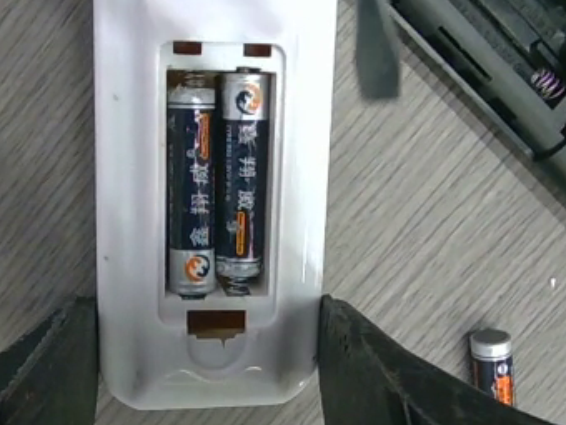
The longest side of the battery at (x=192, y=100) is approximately 4.5cm.
